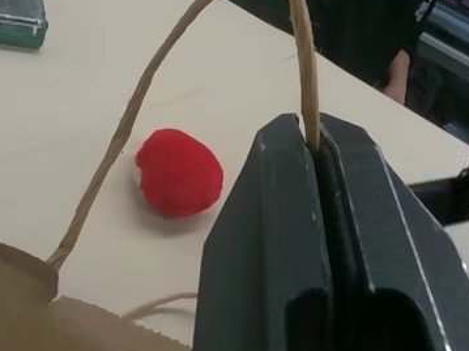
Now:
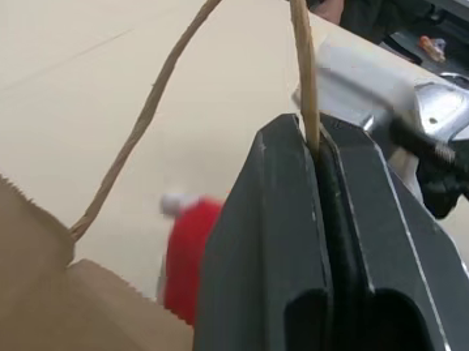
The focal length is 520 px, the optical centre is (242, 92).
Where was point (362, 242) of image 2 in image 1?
on the gripper
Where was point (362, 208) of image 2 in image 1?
on the gripper
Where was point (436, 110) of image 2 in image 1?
moved
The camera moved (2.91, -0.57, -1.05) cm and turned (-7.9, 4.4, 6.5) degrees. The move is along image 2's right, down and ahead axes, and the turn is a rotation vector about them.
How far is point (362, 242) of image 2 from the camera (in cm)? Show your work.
In image 1: it moves with the camera, so can't triangulate
Depth ≈ 6.2 cm
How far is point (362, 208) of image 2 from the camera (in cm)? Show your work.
In image 1: it moves with the camera, so can't triangulate
Depth ≈ 6.6 cm
